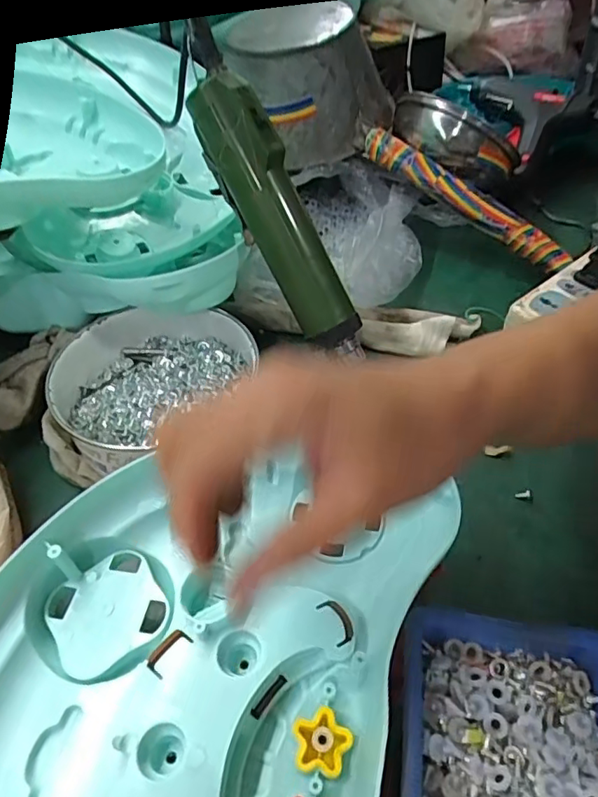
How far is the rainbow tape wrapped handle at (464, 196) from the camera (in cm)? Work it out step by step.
Opposite edges: (365, 136), (568, 264)
Actual size across the line of sight ≈ 22.0 cm
Size in pixels = √((568 - 365)² + (264 - 136)²) = 240 px
Focal length ≈ 550 px
Depth = focal length × actual size / size in pixels = 550 × 22.0 / 240 = 50.4 cm
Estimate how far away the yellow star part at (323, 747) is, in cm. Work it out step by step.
Opposite edges: (326, 706), (327, 779)
Actual size across the line of sight ≈ 3.3 cm
Size in pixels = √((327 - 326)² + (779 - 706)²) = 73 px
Depth = focal length × actual size / size in pixels = 550 × 3.3 / 73 = 24.9 cm
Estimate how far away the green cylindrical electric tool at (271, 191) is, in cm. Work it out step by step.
Opposite edges: (187, 27), (362, 355)
Actual size across the line of sight ≈ 24.5 cm
Size in pixels = √((362 - 187)² + (355 - 27)²) = 372 px
Depth = focal length × actual size / size in pixels = 550 × 24.5 / 372 = 36.2 cm
